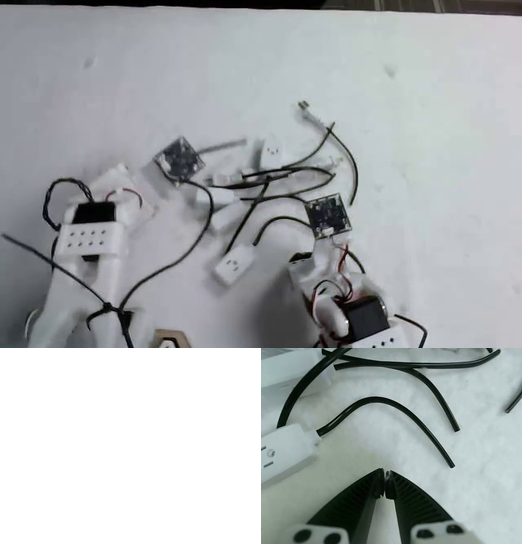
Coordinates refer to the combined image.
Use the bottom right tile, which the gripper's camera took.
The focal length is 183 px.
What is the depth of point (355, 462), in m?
0.138
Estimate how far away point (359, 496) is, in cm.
10.0
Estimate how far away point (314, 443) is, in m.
0.136
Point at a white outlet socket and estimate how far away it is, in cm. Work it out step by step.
Pixel: (283, 452)
Edge pixels: (273, 431), (295, 471)
Size in pixels = √((295 − 273)² + (471 − 431)²) = 46 px
True size ≈ 3.2 cm
Distance from the camera = focal length × true size / size in pixels = 183 × 3.2 / 46 = 12.7 cm
